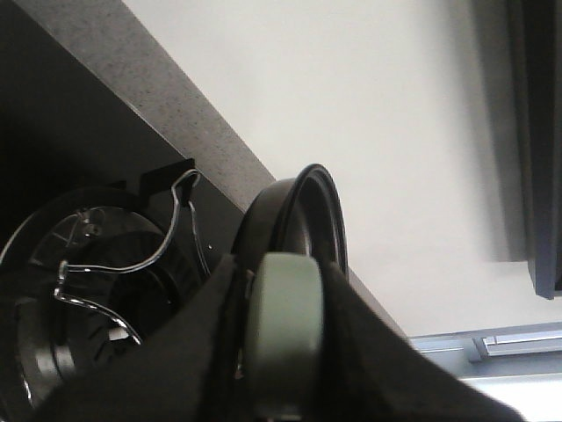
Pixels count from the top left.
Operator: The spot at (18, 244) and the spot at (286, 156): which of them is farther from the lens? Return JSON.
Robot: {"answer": "spot at (286, 156)"}
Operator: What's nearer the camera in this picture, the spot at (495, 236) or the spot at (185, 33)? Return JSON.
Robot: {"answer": "spot at (185, 33)"}
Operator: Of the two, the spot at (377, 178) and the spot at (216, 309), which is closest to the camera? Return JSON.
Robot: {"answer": "spot at (216, 309)"}
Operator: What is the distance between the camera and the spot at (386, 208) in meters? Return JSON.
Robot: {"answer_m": 0.666}
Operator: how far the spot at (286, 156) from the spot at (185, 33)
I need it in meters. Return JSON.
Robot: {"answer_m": 0.212}
